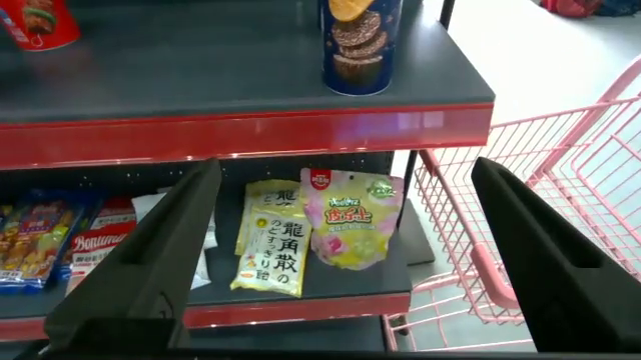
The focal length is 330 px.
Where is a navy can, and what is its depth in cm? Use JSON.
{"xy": [359, 25], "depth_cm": 25.1}
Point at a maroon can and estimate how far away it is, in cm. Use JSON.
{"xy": [38, 21], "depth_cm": 36.6}
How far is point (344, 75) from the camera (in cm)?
28.4
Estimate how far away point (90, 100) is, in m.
0.301
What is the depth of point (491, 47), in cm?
248.4
